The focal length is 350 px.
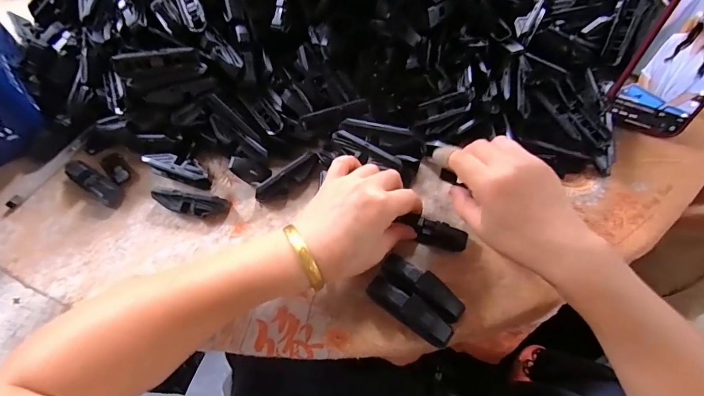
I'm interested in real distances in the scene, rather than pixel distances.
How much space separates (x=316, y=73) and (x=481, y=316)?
27.4 centimetres

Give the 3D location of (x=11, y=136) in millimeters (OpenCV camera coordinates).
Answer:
(-345, -63, 352)

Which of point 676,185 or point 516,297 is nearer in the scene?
point 516,297

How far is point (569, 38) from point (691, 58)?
0.341ft

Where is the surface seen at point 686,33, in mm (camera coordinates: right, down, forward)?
(294, -144, 305)

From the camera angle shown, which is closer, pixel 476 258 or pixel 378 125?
pixel 476 258

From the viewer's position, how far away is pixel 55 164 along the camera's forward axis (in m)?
0.366

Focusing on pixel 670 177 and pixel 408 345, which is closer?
pixel 408 345

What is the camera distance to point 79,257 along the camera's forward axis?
31.8 centimetres

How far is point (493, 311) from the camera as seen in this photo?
28.9 centimetres

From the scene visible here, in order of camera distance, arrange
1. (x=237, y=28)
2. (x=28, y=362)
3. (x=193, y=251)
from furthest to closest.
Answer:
(x=237, y=28), (x=193, y=251), (x=28, y=362)

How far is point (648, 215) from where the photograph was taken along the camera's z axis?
320 millimetres

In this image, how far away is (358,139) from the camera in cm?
33.2

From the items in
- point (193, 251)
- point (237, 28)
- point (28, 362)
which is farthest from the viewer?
point (237, 28)

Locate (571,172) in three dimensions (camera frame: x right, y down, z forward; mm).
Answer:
(215, -25, 341)

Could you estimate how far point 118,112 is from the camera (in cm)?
34.7

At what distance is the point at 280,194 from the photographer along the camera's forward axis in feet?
1.111

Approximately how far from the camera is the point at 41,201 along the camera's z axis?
1.146ft

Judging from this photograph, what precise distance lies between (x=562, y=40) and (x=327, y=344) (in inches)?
14.97

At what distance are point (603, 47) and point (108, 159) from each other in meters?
0.543

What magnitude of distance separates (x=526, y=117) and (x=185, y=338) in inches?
14.05

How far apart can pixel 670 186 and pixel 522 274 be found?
17.6 cm

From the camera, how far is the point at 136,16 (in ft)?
1.119
